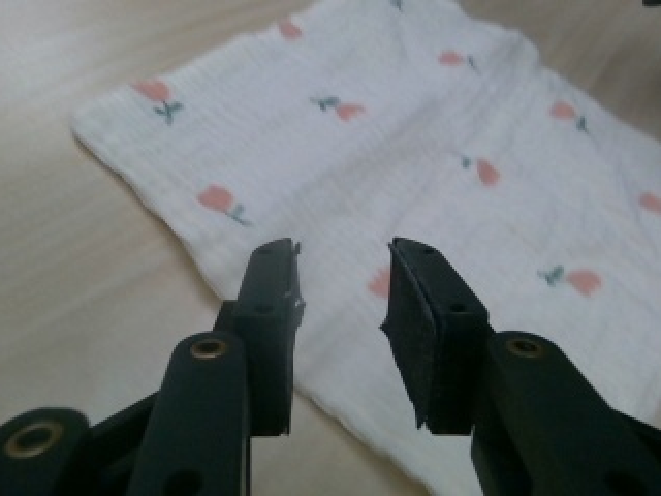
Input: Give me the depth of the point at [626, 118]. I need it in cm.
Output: 31.6 centimeters
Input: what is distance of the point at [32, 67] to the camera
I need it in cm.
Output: 20.4 centimeters
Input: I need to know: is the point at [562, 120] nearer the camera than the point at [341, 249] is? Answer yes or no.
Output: no
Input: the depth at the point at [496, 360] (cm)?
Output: 6.9 centimeters
